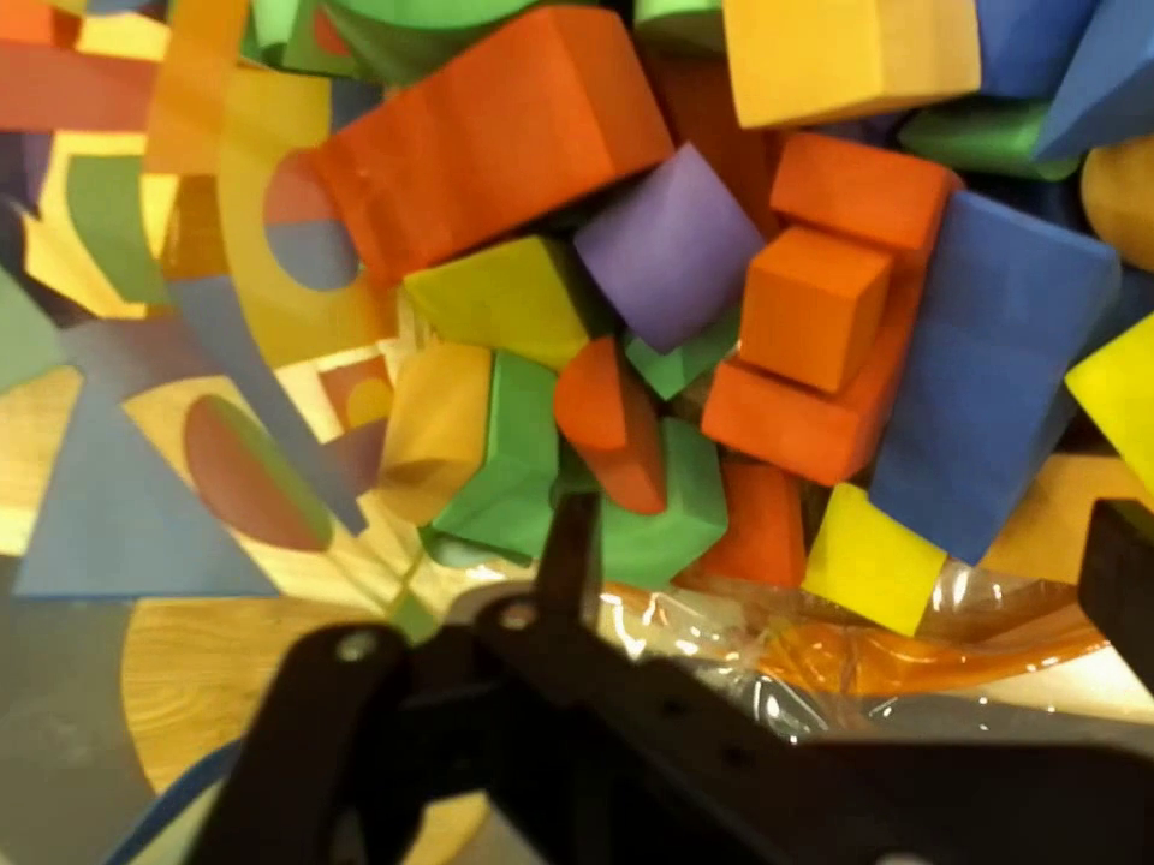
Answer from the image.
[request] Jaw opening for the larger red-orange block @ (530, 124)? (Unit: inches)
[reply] 1.5 inches
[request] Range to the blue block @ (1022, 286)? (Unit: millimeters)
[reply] 191 millimeters
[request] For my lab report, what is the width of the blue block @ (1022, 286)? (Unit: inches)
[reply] 1.7 inches
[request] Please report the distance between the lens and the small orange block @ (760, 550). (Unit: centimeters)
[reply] 26.1 centimeters
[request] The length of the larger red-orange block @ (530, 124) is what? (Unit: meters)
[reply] 0.080 meters
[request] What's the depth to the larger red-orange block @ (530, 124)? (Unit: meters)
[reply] 0.189 meters
